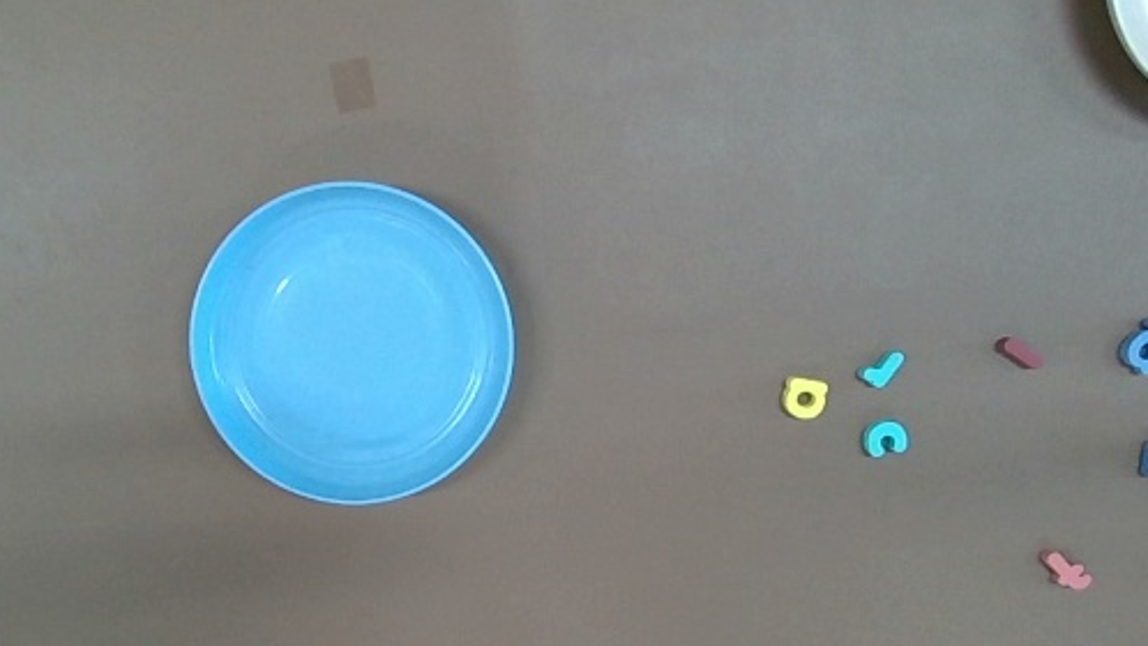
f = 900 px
### Please work out how wide the blue plate is.
A: 37.4 cm
B: 19.7 cm
C: 71.1 cm
D: 10.4 cm
B: 19.7 cm

### At what distance from the camera does the blue plate appear?
A: 33.3 cm
B: 56.0 cm
C: 94.1 cm
D: 158.1 cm
B: 56.0 cm

